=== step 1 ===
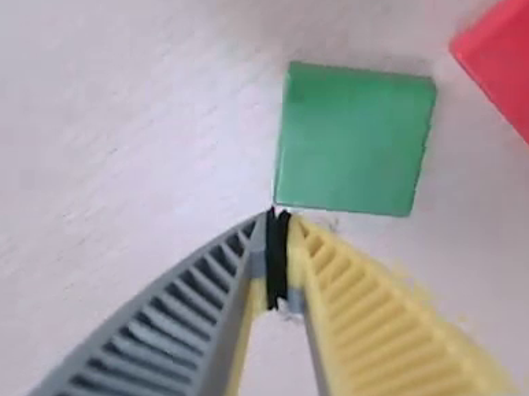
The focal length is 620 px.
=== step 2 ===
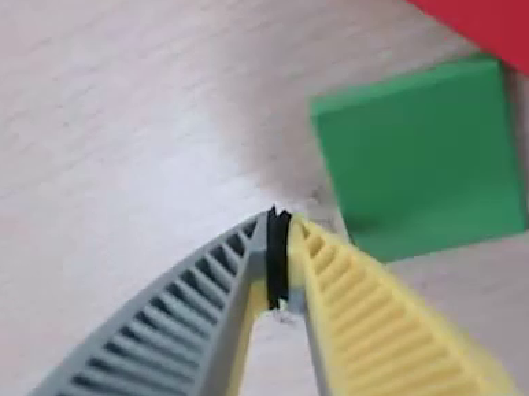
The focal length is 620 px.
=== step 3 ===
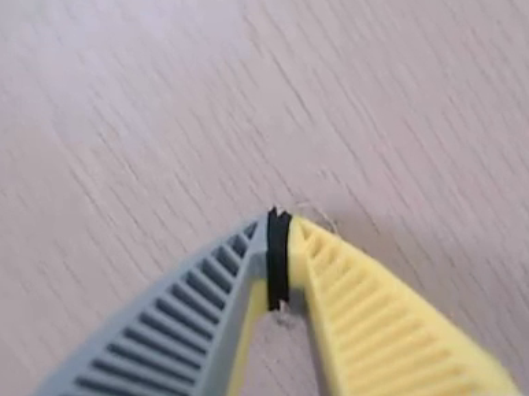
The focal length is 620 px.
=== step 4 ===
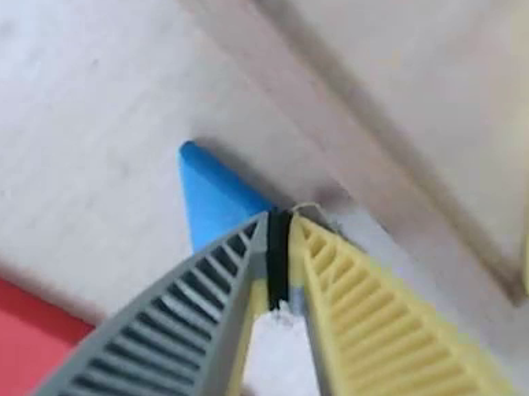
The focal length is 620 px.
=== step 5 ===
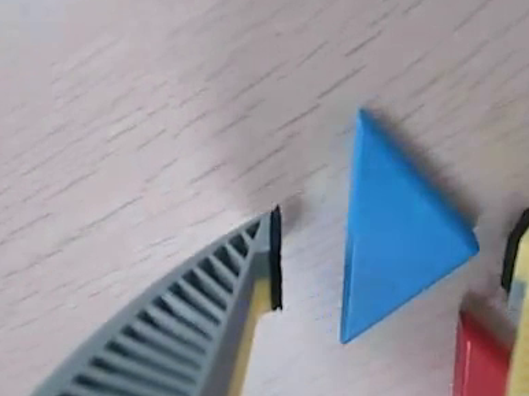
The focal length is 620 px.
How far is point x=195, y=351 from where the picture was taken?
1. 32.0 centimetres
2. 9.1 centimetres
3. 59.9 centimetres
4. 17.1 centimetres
2. 9.1 centimetres
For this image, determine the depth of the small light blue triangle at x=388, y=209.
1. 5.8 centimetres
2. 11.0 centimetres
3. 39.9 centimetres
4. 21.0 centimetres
2. 11.0 centimetres
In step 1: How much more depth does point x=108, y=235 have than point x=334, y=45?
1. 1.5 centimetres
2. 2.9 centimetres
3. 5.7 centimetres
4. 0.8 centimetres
2. 2.9 centimetres
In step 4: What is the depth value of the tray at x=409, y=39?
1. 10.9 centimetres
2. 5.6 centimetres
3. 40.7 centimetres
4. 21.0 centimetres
1. 10.9 centimetres
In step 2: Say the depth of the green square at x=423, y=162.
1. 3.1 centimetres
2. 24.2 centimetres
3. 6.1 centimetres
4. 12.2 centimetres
4. 12.2 centimetres
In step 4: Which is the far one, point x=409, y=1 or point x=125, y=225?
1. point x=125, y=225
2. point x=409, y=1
1. point x=125, y=225
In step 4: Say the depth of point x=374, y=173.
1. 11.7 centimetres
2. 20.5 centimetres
1. 11.7 centimetres
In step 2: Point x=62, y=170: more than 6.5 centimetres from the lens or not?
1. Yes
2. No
1. Yes
